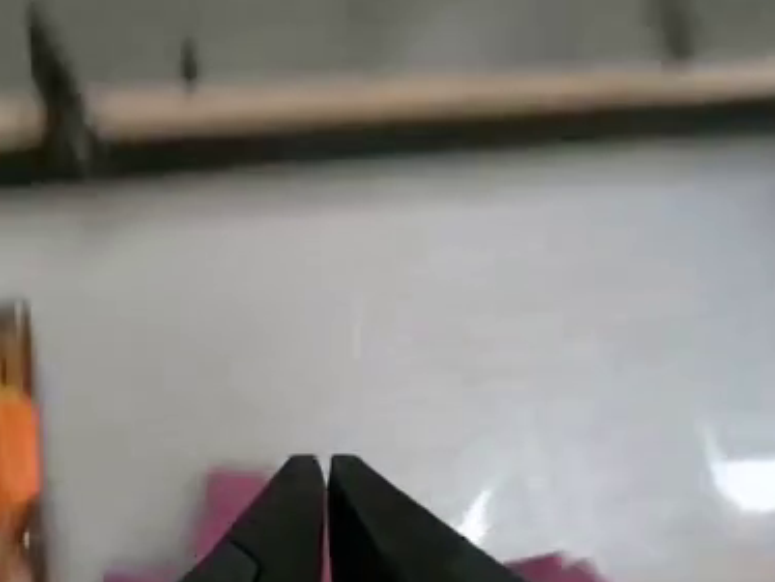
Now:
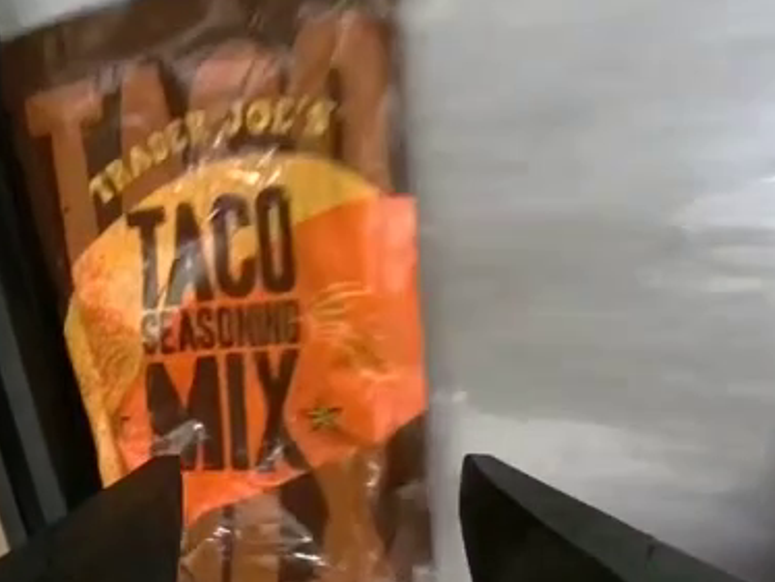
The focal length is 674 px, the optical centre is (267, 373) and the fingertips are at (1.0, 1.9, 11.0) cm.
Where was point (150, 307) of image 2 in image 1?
out of view
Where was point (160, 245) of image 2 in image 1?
out of view
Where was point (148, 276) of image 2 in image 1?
out of view
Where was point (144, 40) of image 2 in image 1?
out of view
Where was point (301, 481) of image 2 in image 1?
out of view
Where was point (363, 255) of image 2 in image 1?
[15, 427]
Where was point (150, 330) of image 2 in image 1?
out of view
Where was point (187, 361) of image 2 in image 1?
out of view
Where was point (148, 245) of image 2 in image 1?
out of view
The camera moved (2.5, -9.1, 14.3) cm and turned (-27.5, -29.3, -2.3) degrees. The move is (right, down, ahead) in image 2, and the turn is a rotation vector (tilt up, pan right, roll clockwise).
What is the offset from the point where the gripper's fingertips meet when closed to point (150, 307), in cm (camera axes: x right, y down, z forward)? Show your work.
Match in image 1: out of view, so can't triangulate
Depth by eye ~ 12.4 cm
Right of the camera = (x - centre x) * depth / focal length = (150 - 267) * 12.4 / 674 = -2.2 cm
Down from the camera = (y - centre y) * depth / focal length = (307 - 373) * 12.4 / 674 = -1.2 cm
From the fingertips = (right, down, depth) - fingertips = (-2.2, -1.2, 12.4) - (1.0, 1.9, 11.0) = (-3.2, -3.1, 1.4) cm
Between the fingers? no
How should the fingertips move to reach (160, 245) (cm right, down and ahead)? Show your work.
Match in image 1: out of view, so can't triangulate
Depth by eye ~ 12.0 cm
Right of the camera = (x - centre x) * depth / focal length = (160 - 267) * 12.0 / 674 = -1.9 cm
Down from the camera = (y - centre y) * depth / focal length = (245 - 373) * 12.0 / 674 = -2.3 cm
From the fingertips = (right, down, depth) - fingertips = (-1.9, -2.3, 12.0) - (1.0, 1.9, 11.0) = (-2.9, -4.2, 1.0) cm
Between the fingers? no
